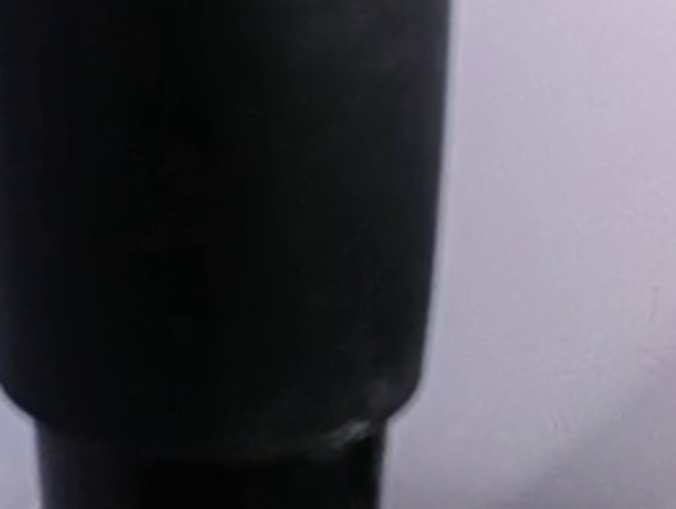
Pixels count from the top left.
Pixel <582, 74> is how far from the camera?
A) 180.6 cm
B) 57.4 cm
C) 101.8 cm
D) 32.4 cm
B
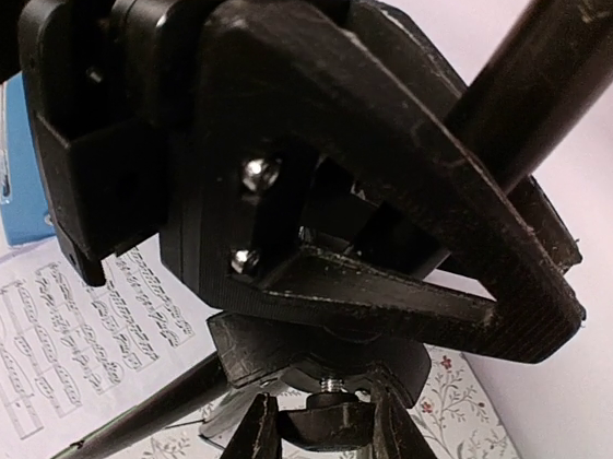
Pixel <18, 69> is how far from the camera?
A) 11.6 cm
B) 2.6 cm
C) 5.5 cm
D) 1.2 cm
A
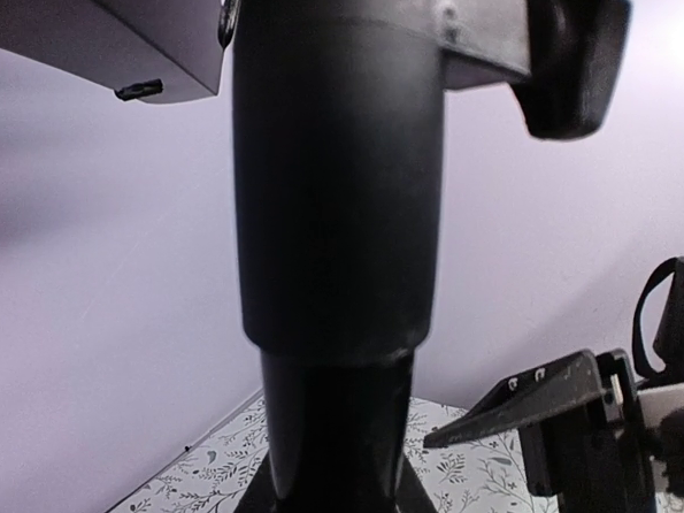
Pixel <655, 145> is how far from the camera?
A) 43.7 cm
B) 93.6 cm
A
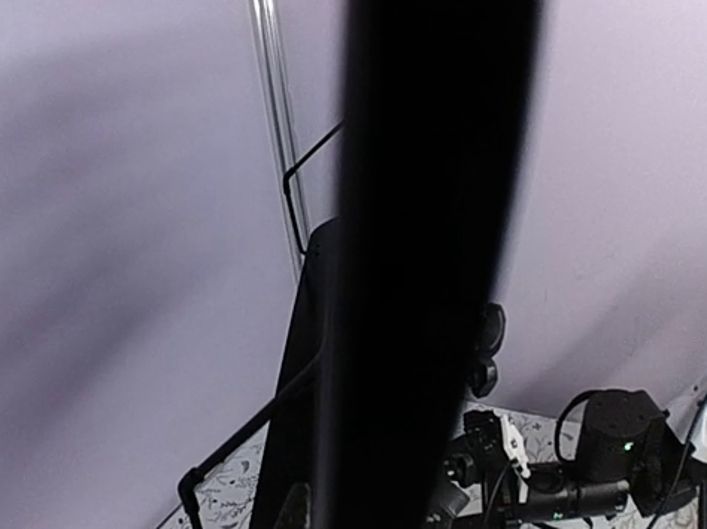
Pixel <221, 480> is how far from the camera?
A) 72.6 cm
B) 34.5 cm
A
